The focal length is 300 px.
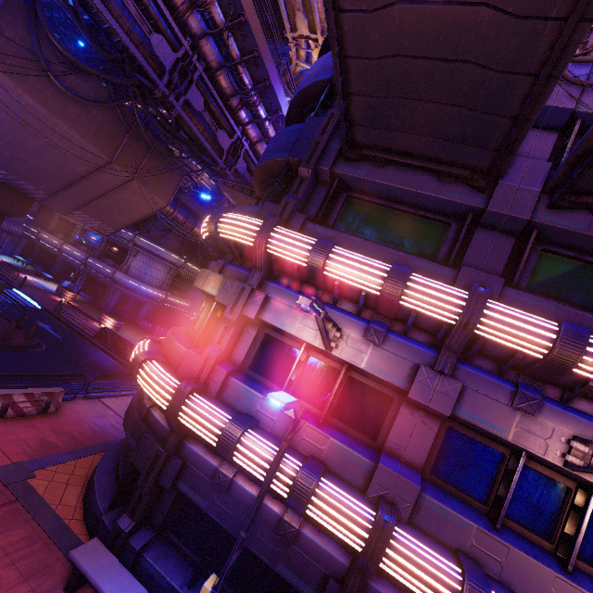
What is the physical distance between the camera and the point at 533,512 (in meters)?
6.02

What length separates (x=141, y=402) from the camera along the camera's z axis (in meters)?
9.12

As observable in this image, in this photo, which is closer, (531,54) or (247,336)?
(531,54)

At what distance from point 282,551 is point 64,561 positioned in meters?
5.18

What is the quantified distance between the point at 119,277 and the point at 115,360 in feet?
48.1

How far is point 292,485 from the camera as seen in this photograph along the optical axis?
5863 mm

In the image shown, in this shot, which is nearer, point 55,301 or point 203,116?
point 203,116

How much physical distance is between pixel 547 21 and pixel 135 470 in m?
12.5

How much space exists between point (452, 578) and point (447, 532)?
0.87 metres

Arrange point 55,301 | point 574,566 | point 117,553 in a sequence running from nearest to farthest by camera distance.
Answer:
point 574,566, point 117,553, point 55,301

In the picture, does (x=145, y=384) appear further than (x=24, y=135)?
No

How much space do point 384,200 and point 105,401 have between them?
15.6m

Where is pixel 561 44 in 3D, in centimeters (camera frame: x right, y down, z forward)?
(378, -359, 422)

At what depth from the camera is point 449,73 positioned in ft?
18.0

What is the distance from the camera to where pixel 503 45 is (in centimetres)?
473

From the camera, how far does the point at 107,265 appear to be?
33.3m

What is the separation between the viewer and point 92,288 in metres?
34.5

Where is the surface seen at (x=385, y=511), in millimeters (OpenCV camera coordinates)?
(1670, 4024, 5539)

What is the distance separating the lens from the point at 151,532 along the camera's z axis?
769 centimetres

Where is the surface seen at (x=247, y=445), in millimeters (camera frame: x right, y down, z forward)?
(-1048, 3205, 6391)

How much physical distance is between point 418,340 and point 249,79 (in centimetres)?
1631

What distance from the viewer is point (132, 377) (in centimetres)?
802

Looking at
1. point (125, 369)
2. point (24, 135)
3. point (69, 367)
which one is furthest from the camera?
point (125, 369)
